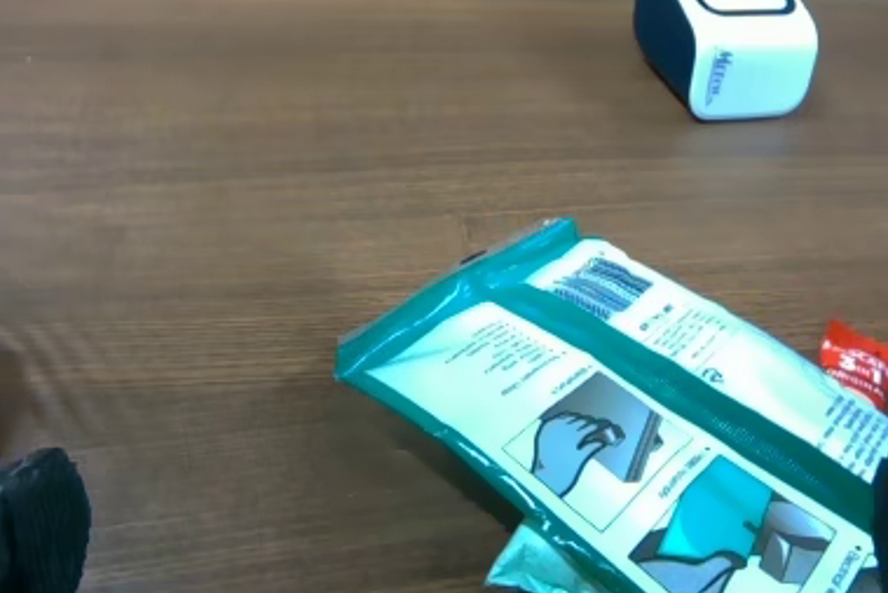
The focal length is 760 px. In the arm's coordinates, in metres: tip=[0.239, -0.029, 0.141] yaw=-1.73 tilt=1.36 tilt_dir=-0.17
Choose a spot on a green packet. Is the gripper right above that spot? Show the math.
Green packet: pixel (697, 509)
Going straight down, the gripper lands: below the image
Gap right in the image ≈ 0.072 m
Gap up in the image ≈ 0.067 m
Image right, in the arm's axes = (cos(yaw), sin(yaw)) = (cos(-1.73), sin(-1.73)) = (-0.159, -0.987)
Image up, in the arm's axes = (-sin(yaw), cos(yaw)) = (0.987, -0.159)
Move = gap right × image right + gap up × image up = 0.072 × (-0.159, -0.987) + 0.067 × (0.987, -0.159) = (0.055, -0.082) m
Goal = tip + move = (0.239, -0.029) + (0.055, -0.082) = (0.294, -0.111) m
Distance to move = √(0.055² + (-0.082)²) = 0.099 m
Lined up (within 0.02 m)? 0.099 ≥ 0.02, so no
